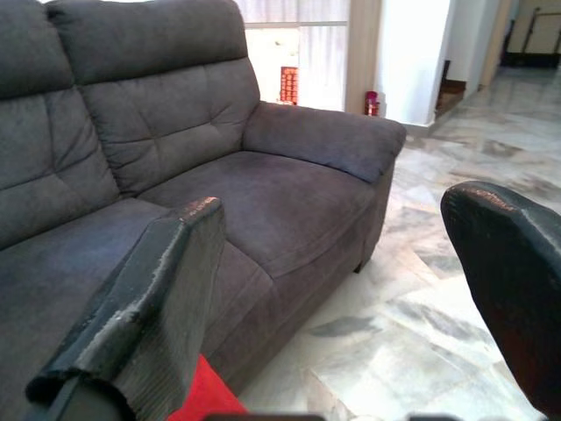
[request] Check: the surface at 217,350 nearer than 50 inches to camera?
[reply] yes
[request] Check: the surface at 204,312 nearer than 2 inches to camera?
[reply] no
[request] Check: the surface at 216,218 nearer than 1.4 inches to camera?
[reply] no
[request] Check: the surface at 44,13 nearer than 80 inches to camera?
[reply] yes
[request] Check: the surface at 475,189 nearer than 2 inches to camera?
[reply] no
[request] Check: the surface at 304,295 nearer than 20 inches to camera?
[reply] no
